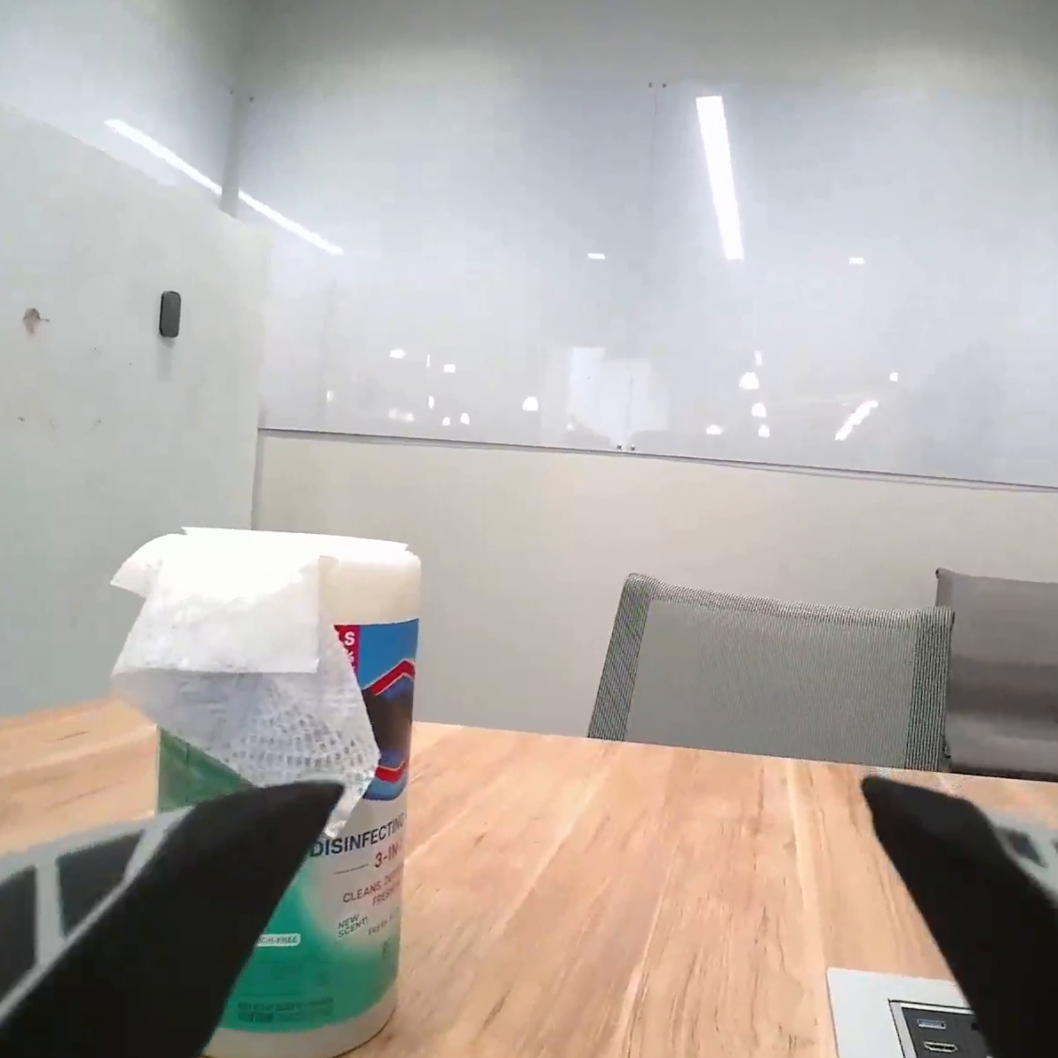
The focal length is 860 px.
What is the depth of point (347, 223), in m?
2.91
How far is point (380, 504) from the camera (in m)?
2.89
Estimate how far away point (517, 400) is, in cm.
279.8
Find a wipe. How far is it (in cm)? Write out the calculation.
Pixel: (232, 657)
Edge pixels: (197, 748), (320, 561)
Size in pixels = √((320 - 197)² + (748 - 561)²) = 224 px
Real size ≈ 8.1 cm
Distance = focal length · real size / size in pixels = 860 · 8.1 / 224 = 31.1 cm
